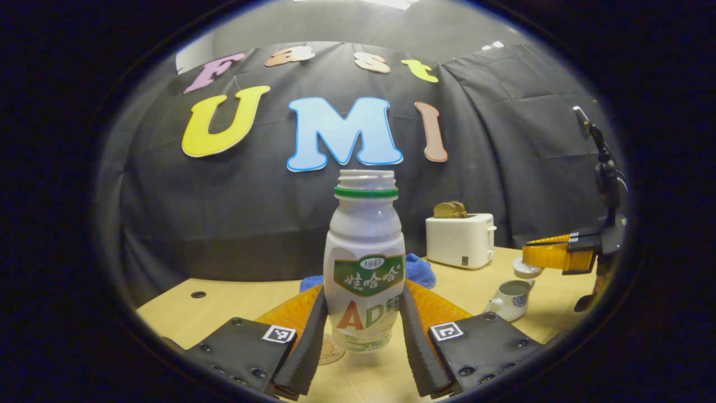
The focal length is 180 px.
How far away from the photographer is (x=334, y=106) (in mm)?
530

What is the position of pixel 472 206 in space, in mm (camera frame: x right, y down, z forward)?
(509, 5, 720)

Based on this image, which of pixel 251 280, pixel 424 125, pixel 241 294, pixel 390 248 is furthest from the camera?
pixel 424 125

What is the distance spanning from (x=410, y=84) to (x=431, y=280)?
0.90 m

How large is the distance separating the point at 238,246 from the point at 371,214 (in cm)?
52.8

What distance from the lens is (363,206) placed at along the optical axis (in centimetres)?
9.5

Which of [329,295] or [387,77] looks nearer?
[329,295]

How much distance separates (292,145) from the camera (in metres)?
0.48

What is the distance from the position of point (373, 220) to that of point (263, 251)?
1.633 feet

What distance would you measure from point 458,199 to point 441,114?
1.516 feet

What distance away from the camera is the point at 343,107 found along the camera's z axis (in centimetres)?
53.8

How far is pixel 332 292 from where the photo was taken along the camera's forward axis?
100 millimetres

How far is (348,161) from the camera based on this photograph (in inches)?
20.90

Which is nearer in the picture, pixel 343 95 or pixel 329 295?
pixel 329 295

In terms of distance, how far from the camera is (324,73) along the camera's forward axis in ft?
1.73

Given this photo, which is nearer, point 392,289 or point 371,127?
point 392,289

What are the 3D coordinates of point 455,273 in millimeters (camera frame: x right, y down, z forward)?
(277, 231, 449)

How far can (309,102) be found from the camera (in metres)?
0.49

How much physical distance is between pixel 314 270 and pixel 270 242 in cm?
16.7

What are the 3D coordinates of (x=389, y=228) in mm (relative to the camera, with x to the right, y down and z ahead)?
(15, 14, 95)

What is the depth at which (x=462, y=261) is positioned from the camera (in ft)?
1.50

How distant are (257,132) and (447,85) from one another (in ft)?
3.28

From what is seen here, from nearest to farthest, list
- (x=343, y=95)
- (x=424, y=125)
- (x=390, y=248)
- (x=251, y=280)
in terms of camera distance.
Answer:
(x=390, y=248), (x=251, y=280), (x=343, y=95), (x=424, y=125)
